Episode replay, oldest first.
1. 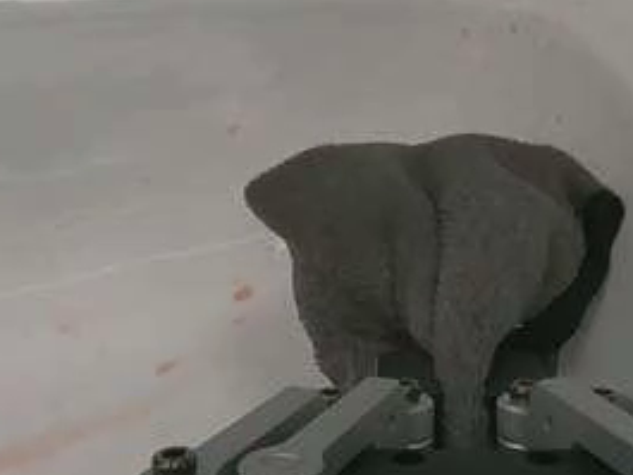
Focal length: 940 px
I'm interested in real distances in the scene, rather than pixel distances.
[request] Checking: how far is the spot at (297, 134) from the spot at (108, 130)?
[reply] About 2.6 in
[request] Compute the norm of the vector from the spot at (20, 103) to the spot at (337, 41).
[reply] About 4.5 in
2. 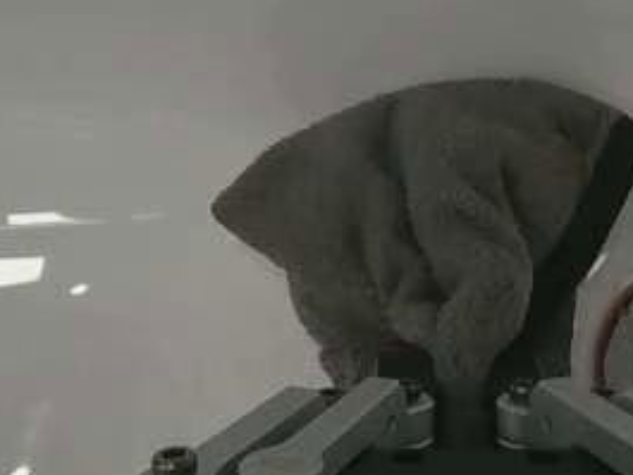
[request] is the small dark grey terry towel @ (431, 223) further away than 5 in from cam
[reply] Yes
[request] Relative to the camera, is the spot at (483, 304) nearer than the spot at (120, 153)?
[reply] Yes
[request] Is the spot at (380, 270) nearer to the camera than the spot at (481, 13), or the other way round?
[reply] The spot at (380, 270)
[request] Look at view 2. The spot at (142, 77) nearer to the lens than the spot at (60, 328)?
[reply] Yes
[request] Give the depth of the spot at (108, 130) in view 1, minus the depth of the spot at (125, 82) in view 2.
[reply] 2.5 in
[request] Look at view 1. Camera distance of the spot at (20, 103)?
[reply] About 13.2 in
